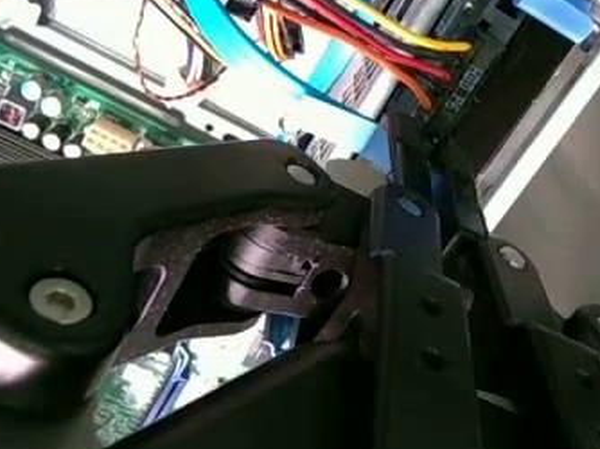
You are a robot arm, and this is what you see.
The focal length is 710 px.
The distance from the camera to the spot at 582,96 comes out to 155 millimetres.
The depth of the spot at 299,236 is 109 millimetres.
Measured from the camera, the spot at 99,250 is 80 millimetres away.
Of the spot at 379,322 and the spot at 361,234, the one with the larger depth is the spot at 361,234.
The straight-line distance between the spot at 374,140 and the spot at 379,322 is 77 millimetres.
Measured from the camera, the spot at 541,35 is 150 millimetres away.
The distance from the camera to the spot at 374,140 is 158 millimetres.
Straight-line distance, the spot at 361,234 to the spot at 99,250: 48 millimetres.
